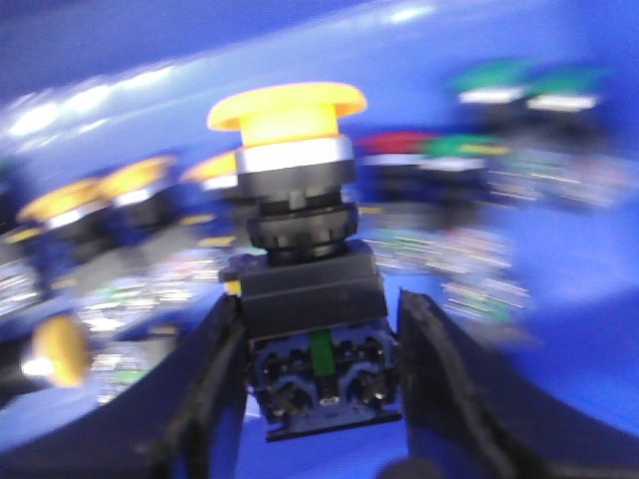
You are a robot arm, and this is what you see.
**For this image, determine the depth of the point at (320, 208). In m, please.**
0.114 m.

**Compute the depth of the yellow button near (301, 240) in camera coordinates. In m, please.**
I'd estimate 0.111 m.

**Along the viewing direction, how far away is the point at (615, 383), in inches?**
10.8 in, roughly.

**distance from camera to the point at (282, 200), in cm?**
11.4 cm or so.

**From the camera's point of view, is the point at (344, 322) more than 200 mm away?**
no

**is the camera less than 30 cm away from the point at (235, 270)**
yes

